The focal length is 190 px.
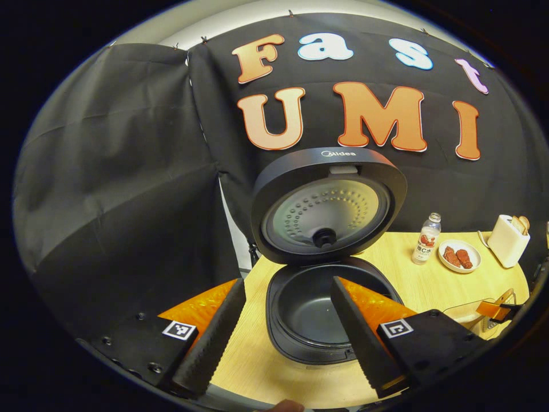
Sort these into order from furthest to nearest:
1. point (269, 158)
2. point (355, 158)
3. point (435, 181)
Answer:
point (269, 158) → point (435, 181) → point (355, 158)

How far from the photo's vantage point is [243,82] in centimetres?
73.4

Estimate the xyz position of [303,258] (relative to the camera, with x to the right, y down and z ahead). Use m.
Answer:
(0.058, 0.120, 0.353)

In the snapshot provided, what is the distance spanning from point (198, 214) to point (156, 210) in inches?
11.10

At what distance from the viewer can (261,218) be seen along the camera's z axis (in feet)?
0.84

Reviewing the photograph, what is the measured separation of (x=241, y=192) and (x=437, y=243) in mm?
1091

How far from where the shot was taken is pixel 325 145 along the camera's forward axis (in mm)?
714

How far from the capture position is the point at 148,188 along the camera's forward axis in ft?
2.00

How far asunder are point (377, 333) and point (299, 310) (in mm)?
351

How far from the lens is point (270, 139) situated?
0.83 meters

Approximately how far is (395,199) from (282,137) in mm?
688

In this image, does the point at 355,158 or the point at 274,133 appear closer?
the point at 355,158

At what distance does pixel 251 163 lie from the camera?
99.8 centimetres

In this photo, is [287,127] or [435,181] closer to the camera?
[435,181]

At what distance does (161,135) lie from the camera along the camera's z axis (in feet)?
2.19

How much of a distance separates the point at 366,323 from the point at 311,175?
166 millimetres

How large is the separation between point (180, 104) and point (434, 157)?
4.099 feet

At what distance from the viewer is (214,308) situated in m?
0.10

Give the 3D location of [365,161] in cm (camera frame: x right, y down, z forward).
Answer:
(9.9, -5.6, 17.7)

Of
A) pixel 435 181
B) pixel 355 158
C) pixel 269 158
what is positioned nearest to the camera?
pixel 355 158

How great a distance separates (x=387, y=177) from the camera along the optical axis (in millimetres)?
189

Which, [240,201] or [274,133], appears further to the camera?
[240,201]

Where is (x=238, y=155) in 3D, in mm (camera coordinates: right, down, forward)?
(-210, -330, 1002)
